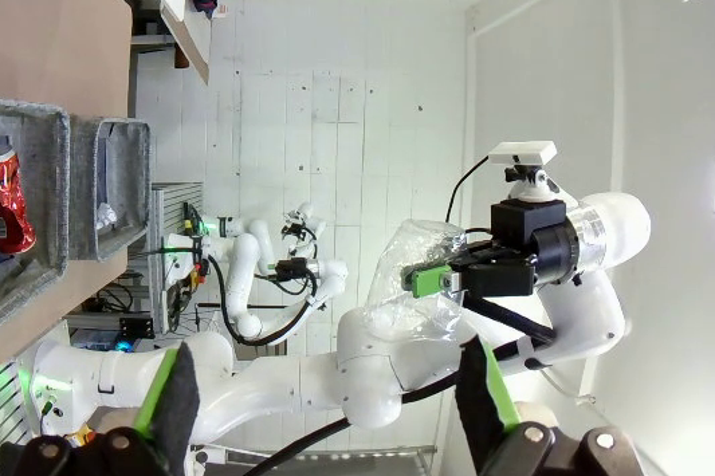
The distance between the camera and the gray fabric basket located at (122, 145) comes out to 92 centimetres.
